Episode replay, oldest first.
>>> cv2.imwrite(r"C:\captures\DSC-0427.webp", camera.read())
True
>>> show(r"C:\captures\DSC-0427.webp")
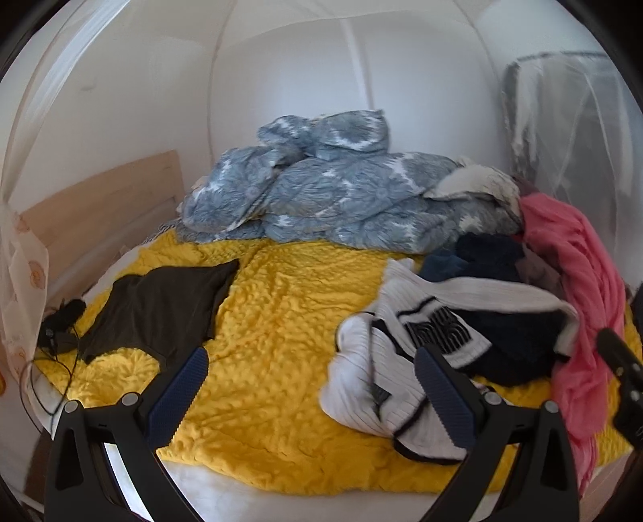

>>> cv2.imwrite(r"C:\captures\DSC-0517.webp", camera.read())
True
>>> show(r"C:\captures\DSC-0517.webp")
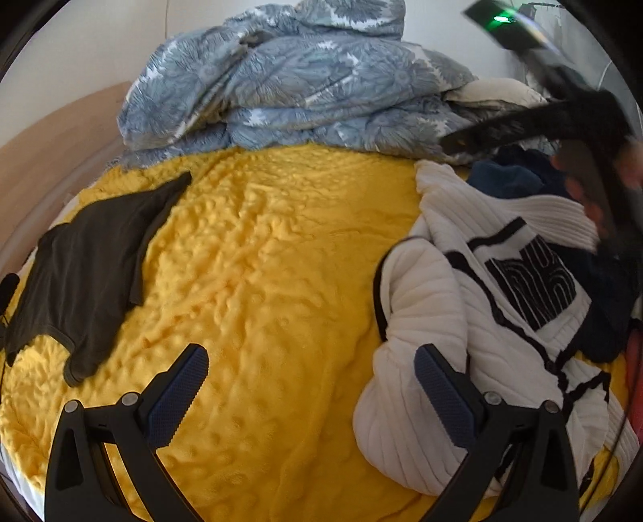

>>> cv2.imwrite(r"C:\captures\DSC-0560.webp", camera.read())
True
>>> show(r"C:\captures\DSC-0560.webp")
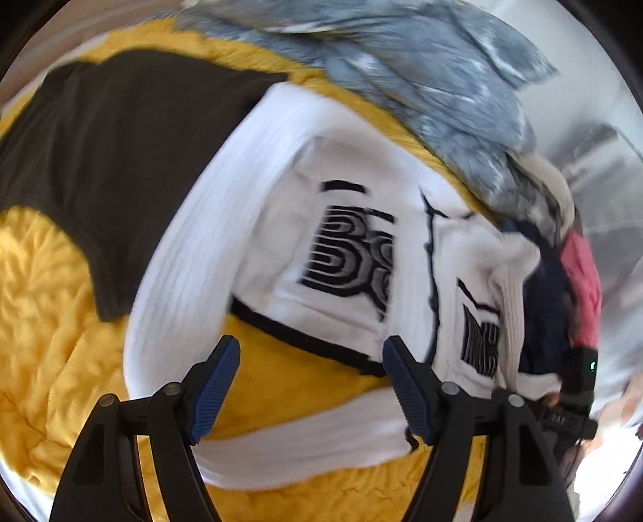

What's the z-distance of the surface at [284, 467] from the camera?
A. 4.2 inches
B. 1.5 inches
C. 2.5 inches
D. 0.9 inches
A
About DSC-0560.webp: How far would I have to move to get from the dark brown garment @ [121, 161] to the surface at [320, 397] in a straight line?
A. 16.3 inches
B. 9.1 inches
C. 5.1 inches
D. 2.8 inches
B
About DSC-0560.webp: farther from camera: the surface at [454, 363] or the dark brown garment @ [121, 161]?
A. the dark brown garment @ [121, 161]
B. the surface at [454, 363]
B
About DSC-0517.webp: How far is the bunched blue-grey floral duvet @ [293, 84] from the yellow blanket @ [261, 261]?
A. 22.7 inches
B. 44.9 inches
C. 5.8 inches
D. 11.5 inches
D
